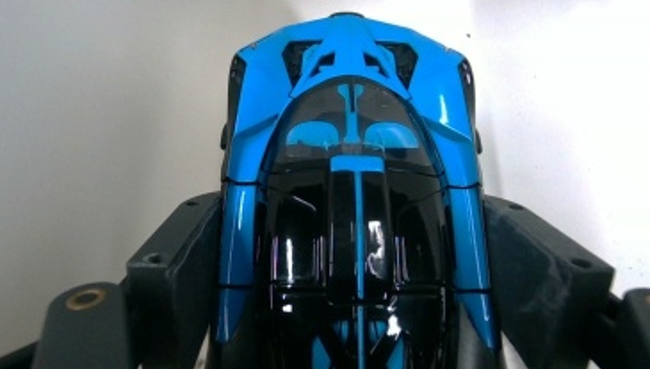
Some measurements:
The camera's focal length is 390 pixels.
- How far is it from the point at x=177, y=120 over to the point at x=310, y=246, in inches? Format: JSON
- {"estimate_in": 5.3}
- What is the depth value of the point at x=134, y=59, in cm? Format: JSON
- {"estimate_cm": 19.4}
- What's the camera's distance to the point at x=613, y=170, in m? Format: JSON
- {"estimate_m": 0.156}
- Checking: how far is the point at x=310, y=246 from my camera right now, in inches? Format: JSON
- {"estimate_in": 3.1}
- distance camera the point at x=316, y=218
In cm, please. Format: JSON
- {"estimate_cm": 8.2}
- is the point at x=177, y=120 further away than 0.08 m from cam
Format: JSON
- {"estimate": true}
